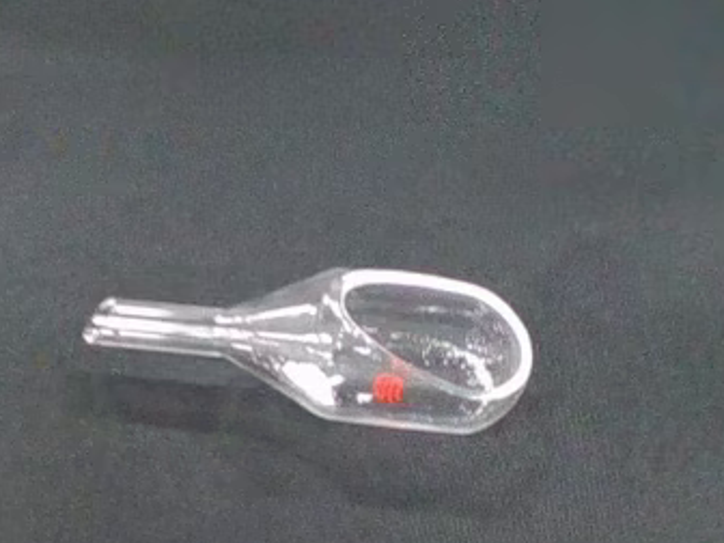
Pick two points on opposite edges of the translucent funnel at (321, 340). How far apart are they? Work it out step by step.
True size ≈ 10.8 cm
Edges: (93, 315), (530, 364)
Apparent size = √((530 − 93)² + (364 − 315)²) = 440 px
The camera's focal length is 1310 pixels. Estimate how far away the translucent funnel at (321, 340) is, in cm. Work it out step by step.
Depth = focal length × true size / apparent size = 1310 × 10.8 / 440 = 32.2 cm
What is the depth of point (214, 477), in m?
0.307
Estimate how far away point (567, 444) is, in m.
0.306
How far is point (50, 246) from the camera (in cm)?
35.6
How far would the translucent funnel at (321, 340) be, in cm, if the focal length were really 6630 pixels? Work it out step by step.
Depth = focal length × true size / apparent size = 6630 × 10.8 / 440 = 162.7 cm
